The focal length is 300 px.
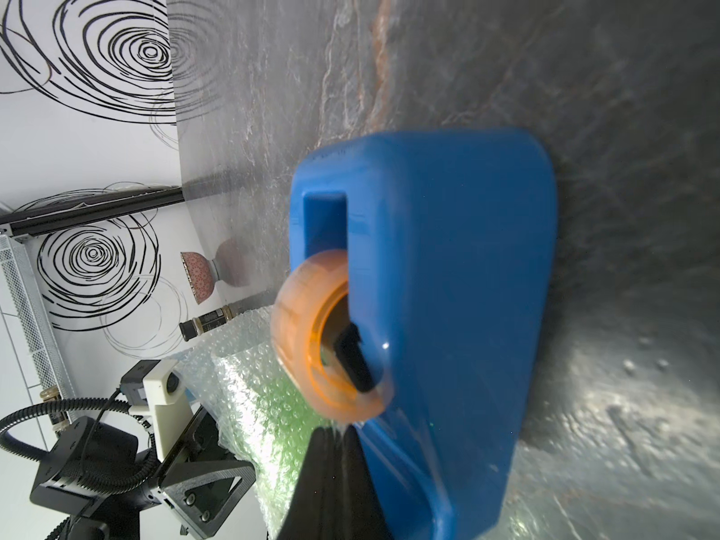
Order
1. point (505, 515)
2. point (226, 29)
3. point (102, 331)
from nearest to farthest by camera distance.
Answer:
point (505, 515) < point (226, 29) < point (102, 331)

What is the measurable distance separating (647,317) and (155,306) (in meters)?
0.906

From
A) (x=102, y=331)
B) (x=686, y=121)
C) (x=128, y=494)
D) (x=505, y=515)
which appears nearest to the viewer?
(x=686, y=121)

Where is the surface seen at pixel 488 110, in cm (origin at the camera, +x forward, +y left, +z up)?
(8.8, -3.6, 4.2)

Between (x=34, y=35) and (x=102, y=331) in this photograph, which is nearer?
(x=34, y=35)

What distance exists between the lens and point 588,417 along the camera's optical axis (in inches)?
3.65

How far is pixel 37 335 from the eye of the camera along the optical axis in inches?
22.84

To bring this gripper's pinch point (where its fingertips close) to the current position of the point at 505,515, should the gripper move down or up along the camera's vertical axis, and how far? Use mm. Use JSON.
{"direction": "down", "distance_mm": 47}

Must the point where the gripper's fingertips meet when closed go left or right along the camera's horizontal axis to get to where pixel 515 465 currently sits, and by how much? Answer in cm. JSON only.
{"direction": "right", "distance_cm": 6.7}

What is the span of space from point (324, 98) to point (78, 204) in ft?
2.852

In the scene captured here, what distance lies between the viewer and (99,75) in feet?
1.420

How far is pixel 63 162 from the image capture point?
0.559 meters

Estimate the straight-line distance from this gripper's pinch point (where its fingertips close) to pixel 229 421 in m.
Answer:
0.185

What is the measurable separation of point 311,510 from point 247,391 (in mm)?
176

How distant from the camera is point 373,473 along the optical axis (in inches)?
3.57

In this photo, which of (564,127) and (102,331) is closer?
(564,127)

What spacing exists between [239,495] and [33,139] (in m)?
0.658

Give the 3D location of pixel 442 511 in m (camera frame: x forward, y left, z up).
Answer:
(0.090, -0.023, -0.065)

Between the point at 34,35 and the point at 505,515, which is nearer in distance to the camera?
the point at 505,515

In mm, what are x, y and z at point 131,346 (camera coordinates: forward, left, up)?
(710, 577, -180)

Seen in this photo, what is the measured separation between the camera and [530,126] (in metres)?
0.082

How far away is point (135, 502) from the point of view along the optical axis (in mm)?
303

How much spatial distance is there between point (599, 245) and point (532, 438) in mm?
68

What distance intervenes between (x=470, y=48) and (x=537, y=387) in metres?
0.097

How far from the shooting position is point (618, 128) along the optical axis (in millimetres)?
69

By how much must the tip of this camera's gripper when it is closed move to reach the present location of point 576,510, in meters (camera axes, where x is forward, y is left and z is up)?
(0.011, -0.078, -0.023)

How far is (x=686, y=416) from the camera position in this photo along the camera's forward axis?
7.5cm
